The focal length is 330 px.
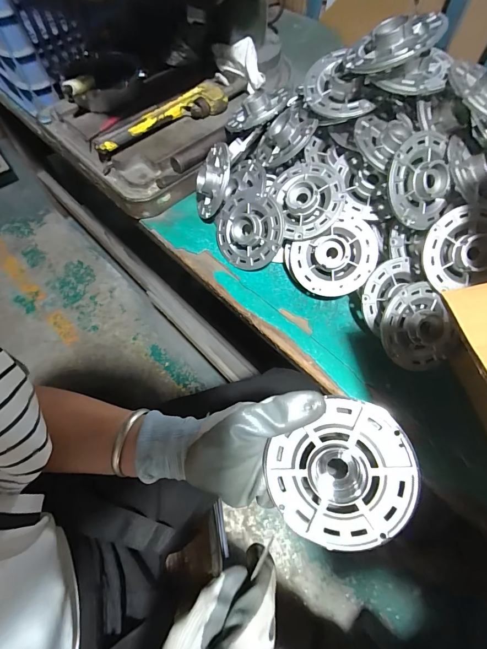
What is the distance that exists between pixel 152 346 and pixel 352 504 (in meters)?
1.029

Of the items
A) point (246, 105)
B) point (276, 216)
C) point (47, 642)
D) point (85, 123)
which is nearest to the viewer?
point (47, 642)

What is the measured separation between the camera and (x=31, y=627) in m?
0.231

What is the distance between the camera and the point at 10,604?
0.718ft

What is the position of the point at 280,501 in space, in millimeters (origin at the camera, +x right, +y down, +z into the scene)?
(29, 139, 261)

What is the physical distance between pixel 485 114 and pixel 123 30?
0.646 metres

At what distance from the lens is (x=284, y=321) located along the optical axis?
1.528 feet

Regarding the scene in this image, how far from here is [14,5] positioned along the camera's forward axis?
0.523 m

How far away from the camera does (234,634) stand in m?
0.213

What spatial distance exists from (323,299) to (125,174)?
0.374 m

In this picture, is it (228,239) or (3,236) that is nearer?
(228,239)

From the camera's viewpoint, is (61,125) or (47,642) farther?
(61,125)

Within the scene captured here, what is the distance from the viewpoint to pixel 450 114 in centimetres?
40.9

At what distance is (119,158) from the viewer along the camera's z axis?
21.13 inches

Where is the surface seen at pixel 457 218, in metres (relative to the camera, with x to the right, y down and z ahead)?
(0.253, -0.125, 0.394)

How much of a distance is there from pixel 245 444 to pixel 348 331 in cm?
26.7

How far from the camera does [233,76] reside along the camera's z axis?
614 mm

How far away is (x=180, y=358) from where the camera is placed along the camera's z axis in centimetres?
117.8

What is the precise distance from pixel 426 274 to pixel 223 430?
32.2 centimetres

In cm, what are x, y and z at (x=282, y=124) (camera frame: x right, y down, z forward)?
(5.8, -29.9, 49.8)

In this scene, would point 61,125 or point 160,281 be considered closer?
point 61,125

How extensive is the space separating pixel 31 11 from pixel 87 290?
890 mm

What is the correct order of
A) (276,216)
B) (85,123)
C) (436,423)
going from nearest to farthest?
(436,423), (276,216), (85,123)
